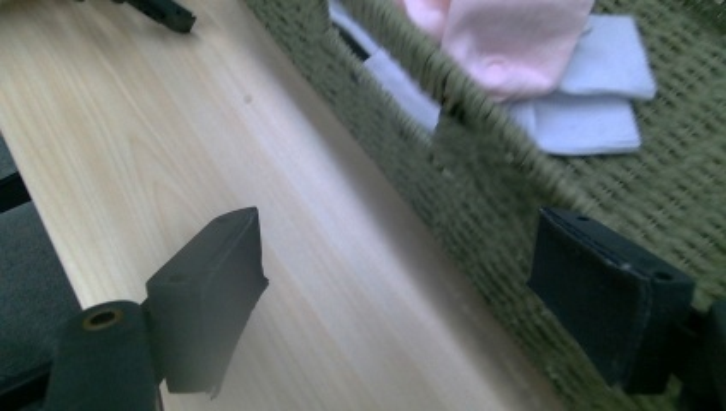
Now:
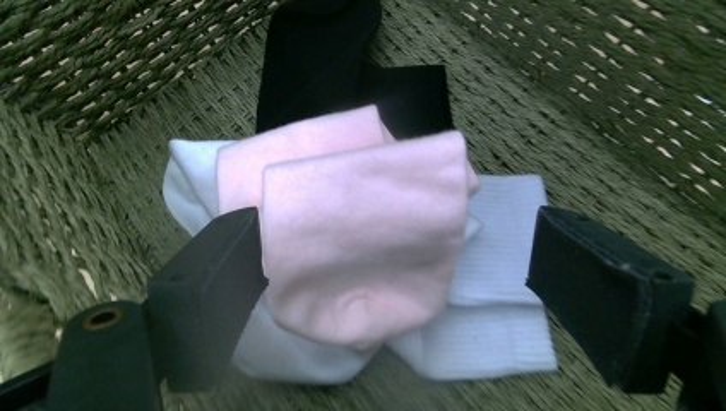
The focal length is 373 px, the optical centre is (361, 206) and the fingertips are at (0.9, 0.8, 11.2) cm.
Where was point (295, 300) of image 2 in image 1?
[460, 40]
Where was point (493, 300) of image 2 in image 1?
[594, 88]
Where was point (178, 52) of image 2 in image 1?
out of view
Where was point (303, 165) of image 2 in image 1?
out of view
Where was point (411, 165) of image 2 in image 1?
out of view
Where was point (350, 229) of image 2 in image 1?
out of view
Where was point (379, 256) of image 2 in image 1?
[521, 21]
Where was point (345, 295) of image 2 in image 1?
[488, 57]
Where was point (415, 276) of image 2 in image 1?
[543, 49]
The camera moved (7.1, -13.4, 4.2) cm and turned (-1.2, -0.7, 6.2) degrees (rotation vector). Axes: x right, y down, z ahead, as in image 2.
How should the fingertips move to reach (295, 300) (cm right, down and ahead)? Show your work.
Match in image 1: (460, 40)
Lens distortion: small
With the camera's turn undone = (460, 40) rotated by (1.2, 0.7, -6.2) degrees = (447, 20)
Shift in y = 20 - 300 = -280 px
Pixels from centre = 20 - 206 = -186 px
Depth = (focal length * move down - pixels from centre * move ahead) / shift = (373 * (-13.4) - (-186) * 4.2) / (-280) = (-4998.2 - (-781.2)) / (-280) = -4217 / (-280) = 15.1 cm
Right of the camera = (x - centre x) * depth / focal length = (295 - 361) * 15.1 / 373 = -2.7 cm
Down from the camera = (y - centre y) * depth / focal length = (300 - 206) * 15.1 / 373 = 3.8 cm
Offset = (right, down, depth) - fingertips = (-2.7, 3.8, 15.1) - (0.9, 0.8, 11.2) = (-3.6, 3.0, 3.9) cm
Would the fingertips close on that exact spot? no
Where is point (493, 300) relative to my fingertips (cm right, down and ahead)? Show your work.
Match in image 1: (594, 88)
Lens distortion: small
With the camera's turn undone = (594, 88) rotated by (1.2, 0.7, -6.2) degrees = (587, 53)
Shift in y = 53 - 300 = -247 px
Pixels from centre = 53 - 206 = -153 px
Depth = (focal length * move down - pixels from centre * move ahead) / shift = (373 * (-13.4) - (-153) * 4.2) / (-247) = (-4998.2 - (-642.6)) / (-247) = -4355.6 / (-247) = 17.6 cm
Right of the camera = (x - centre x) * depth / focal length = (493 - 361) * 17.6 / 373 = 6.2 cm
Down from the camera = (y - centre y) * depth / focal length = (300 - 206) * 17.6 / 373 = 4.4 cm
Offset = (right, down, depth) - fingertips = (6.2, 4.4, 17.6) - (0.9, 0.8, 11.2) = (5.3, 3.6, 6.4) cm
Would the fingertips close on that exact spot? no
